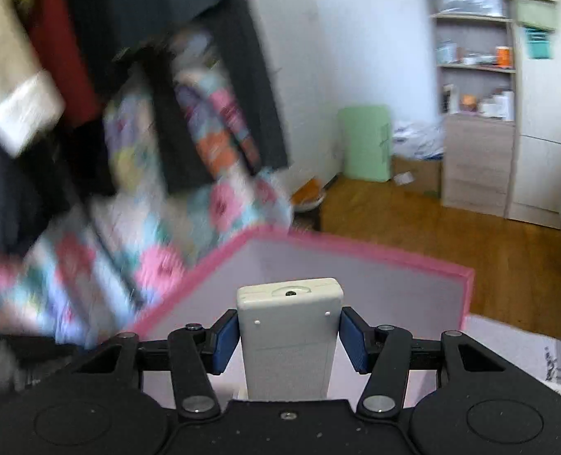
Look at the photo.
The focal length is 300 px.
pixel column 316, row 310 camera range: 12.1 cm
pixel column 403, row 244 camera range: 161.2 cm
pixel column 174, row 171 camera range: 86.8 cm
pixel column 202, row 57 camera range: 89.1 cm
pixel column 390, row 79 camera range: 191.9 cm
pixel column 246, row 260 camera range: 30.7 cm
